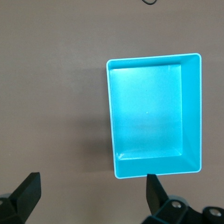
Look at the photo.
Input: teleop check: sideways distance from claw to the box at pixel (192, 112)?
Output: Right by 25.5 cm
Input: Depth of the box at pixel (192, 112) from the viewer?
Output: Approx. 50.6 cm
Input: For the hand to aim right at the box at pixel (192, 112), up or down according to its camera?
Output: Up
